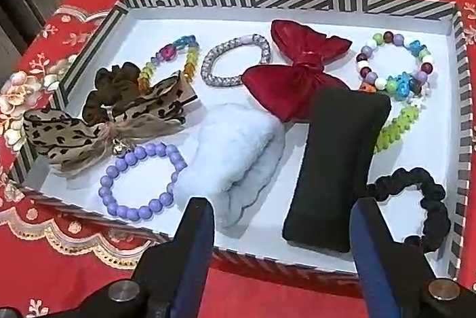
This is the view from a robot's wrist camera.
1. If the black pillow @ (348, 120) were shoved to the right across the picture, would it head toward the edge or the middle?
[a] the middle
[b] the edge
[b]
2. Would rotating the camera to the right push the black pillow @ (348, 120) further from the centre of view?
[a] yes
[b] no
[b]
